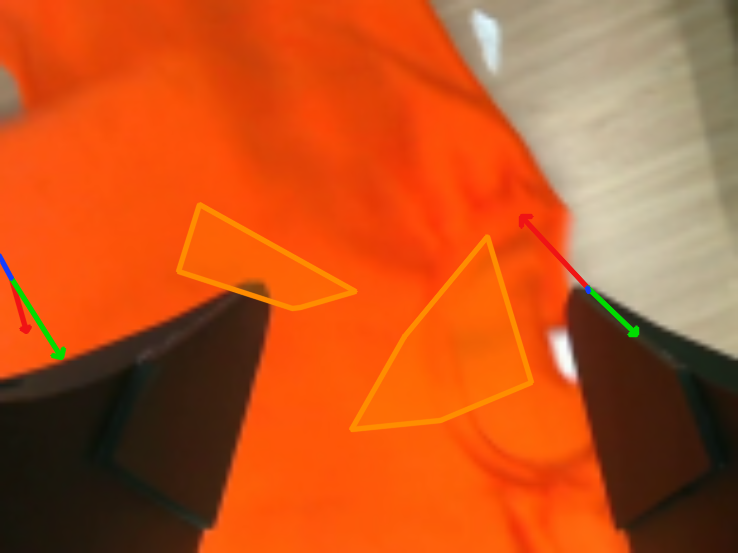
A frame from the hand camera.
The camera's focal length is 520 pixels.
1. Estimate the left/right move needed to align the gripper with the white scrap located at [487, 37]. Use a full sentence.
In the left-right direction, the white scrap located at [487, 37] is displaced from the claw by 1.3 inches right.
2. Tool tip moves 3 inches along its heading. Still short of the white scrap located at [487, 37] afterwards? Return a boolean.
True
